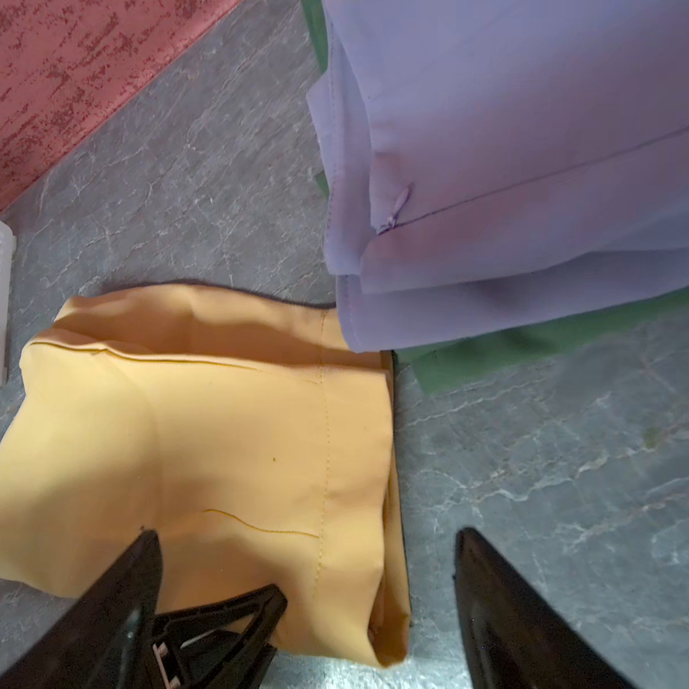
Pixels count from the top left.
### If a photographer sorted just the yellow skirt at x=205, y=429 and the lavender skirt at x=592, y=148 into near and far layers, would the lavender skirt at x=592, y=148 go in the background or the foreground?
The foreground

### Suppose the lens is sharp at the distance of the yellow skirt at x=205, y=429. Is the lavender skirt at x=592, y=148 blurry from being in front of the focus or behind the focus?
In front of the focus

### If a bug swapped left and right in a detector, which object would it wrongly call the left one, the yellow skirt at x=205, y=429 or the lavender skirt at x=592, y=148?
The lavender skirt

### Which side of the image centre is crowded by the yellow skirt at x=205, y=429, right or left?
Left

